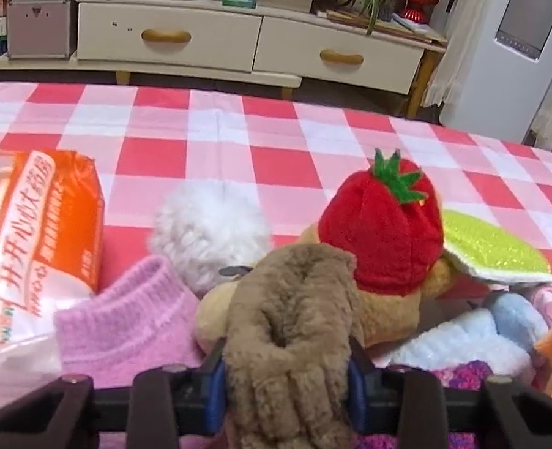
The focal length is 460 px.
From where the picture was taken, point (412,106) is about 55.1 in away.
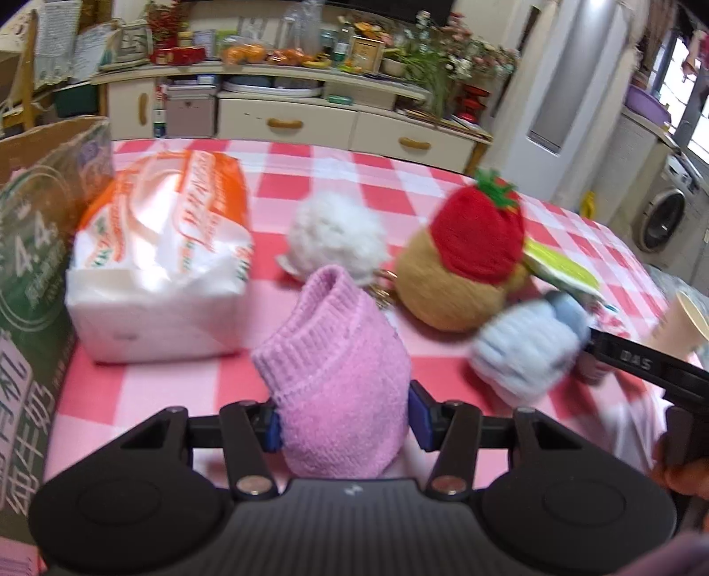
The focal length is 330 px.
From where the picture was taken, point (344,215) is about 7.3 in away.
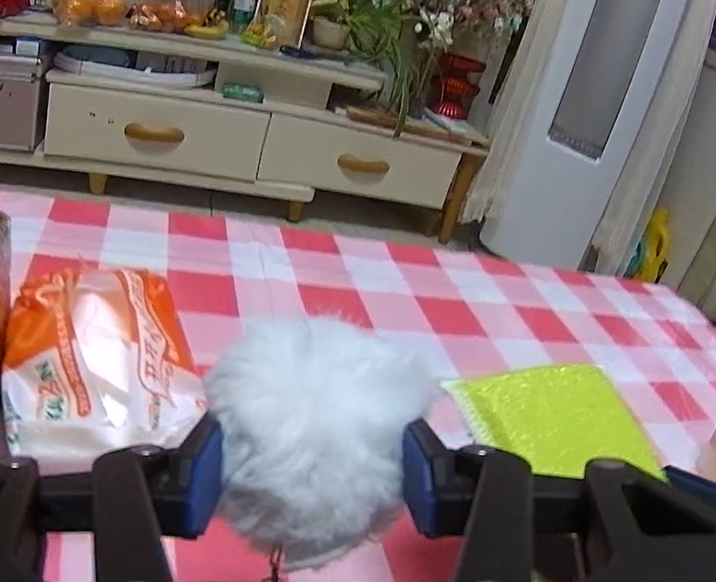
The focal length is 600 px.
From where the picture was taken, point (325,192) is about 62.7 in away.
